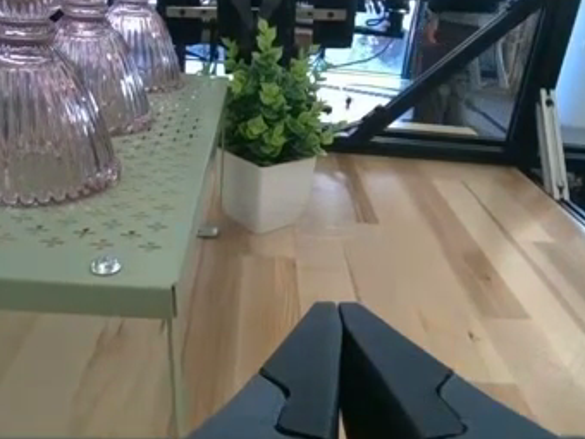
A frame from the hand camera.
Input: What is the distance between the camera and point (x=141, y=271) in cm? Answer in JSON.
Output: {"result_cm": 16.8}
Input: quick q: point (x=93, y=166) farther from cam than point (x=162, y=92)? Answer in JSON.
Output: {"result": false}
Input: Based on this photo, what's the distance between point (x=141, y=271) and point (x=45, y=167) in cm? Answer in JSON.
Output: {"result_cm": 6.9}
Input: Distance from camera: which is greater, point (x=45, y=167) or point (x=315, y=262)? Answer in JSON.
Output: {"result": "point (x=315, y=262)"}
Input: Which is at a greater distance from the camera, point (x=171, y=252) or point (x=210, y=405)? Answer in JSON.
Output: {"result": "point (x=210, y=405)"}
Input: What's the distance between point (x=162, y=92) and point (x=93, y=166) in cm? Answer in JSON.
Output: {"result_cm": 17.5}
